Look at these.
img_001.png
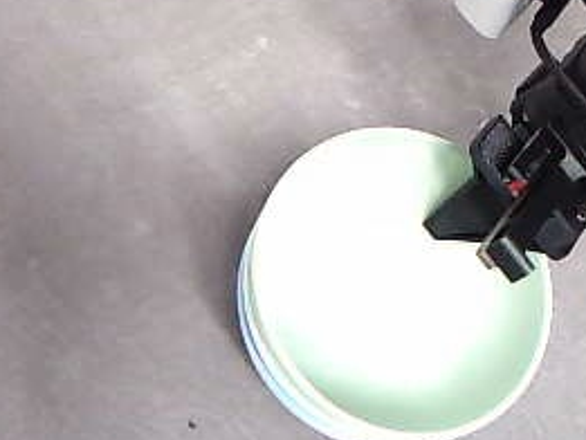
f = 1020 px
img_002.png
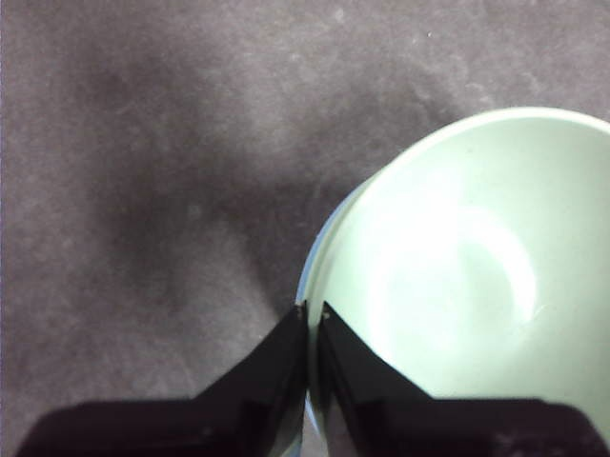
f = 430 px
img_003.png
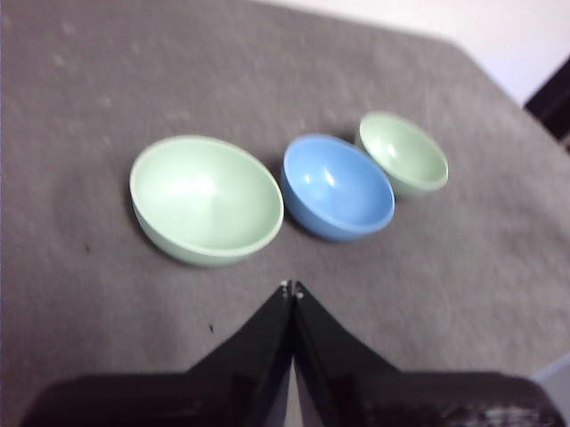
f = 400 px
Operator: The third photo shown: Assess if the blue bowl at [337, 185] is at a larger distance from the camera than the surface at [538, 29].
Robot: No
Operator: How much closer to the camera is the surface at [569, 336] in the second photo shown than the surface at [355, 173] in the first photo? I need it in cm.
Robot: 30 cm
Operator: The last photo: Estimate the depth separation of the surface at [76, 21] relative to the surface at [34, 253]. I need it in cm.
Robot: Approx. 19 cm
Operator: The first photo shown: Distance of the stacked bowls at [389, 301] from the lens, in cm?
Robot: Approx. 46 cm
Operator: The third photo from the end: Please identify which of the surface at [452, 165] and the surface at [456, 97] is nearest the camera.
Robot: The surface at [452, 165]
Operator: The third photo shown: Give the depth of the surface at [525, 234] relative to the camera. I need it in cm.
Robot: Approx. 63 cm
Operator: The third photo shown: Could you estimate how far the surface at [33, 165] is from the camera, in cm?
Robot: Approx. 37 cm
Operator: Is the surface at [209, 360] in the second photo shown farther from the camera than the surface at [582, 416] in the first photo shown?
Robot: No
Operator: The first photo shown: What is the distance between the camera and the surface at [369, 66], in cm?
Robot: Approx. 57 cm
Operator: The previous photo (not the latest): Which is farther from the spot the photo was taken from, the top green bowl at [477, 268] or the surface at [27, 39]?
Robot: The surface at [27, 39]
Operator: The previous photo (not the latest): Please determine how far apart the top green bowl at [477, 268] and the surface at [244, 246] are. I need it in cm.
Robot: Approx. 10 cm
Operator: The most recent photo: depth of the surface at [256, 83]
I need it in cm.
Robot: Approx. 59 cm
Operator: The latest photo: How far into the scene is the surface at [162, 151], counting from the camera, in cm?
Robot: Approx. 37 cm
